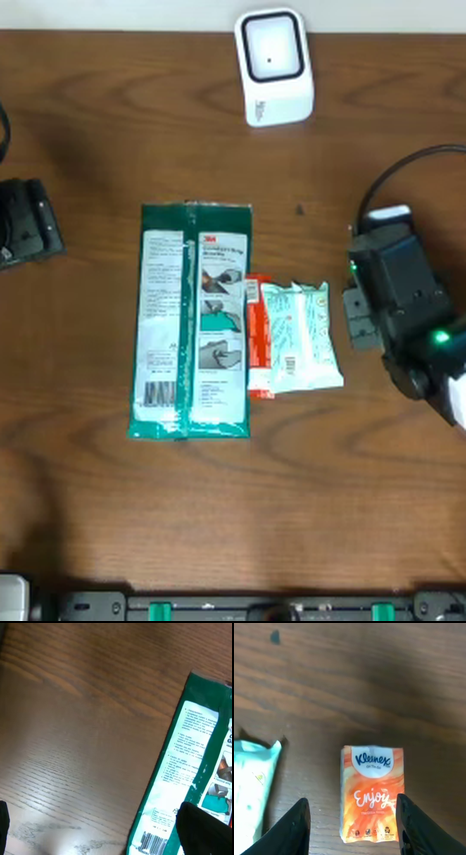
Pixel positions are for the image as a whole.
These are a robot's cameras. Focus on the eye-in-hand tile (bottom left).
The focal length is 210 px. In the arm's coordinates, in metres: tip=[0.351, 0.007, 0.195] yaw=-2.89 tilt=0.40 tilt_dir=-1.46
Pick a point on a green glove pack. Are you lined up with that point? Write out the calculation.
Green glove pack: at (205, 771)
Spot straight below the gripper: (81, 753)
Error right in the image ~ 0.174 m
Error up in the image ~ -0.022 m
Image right, in the arm's axes = (cos(yaw), sin(yaw)) = (cos(-2.89), sin(-2.89)) = (-0.969, -0.249)
Image up, in the arm's axes = (-sin(yaw), cos(yaw)) = (0.249, -0.969)
Move = error right * image right + error up * image up = 0.174 * (-0.969, -0.249) + (-0.022) * (0.249, -0.969) = (-0.174, -0.022) m
Target = tip + move = (0.351, 0.007) + (-0.174, -0.022) = (0.177, -0.015) m
Length of the move = sqrt((-0.174)**2 + (-0.022)**2) = 0.175 m
Lined up (within 0.02 m)? 0.175 >= 0.02, so no
